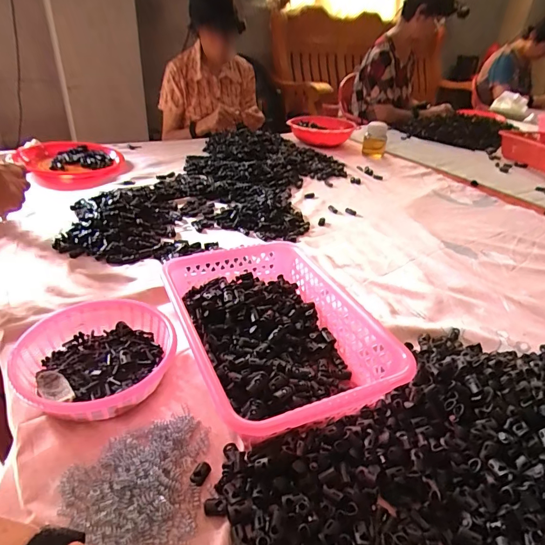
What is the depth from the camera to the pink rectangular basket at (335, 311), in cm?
49.9
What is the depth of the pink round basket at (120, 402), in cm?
45.7
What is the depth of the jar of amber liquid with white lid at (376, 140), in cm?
131.9
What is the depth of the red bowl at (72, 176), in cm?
100.9
